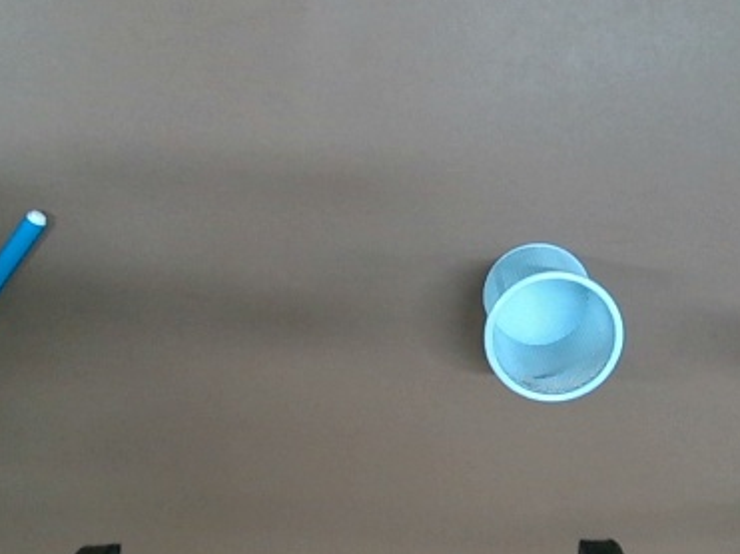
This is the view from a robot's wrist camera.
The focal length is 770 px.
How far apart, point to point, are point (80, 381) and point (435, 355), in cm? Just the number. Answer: 29.2
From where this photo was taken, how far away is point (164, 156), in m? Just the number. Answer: 0.593
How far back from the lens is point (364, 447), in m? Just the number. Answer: 0.633
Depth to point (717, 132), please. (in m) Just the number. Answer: 0.550
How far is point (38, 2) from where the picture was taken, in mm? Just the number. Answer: 575
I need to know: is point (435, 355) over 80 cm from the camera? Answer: no
